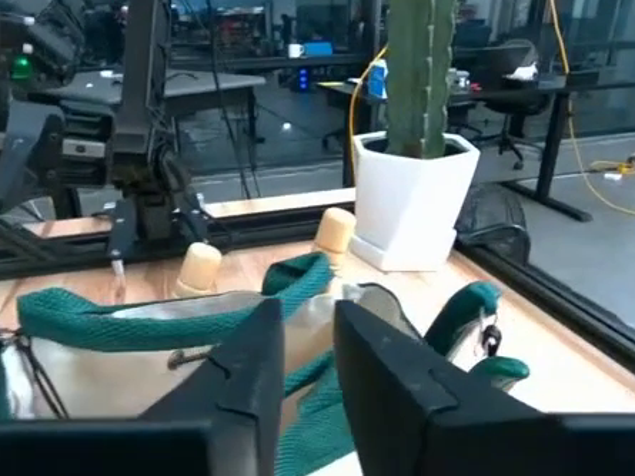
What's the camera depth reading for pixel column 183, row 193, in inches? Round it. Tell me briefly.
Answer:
About 22 inches from the camera.
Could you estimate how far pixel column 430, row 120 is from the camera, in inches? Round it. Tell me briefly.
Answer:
It's 20 inches away.
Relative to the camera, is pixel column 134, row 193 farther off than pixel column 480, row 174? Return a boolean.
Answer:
false
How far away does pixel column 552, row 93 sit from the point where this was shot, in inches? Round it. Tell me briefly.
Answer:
About 105 inches from the camera.
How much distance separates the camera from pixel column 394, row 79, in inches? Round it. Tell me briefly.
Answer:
I'd say 20 inches.
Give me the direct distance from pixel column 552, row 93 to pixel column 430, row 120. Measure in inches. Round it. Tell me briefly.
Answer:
approx 100 inches
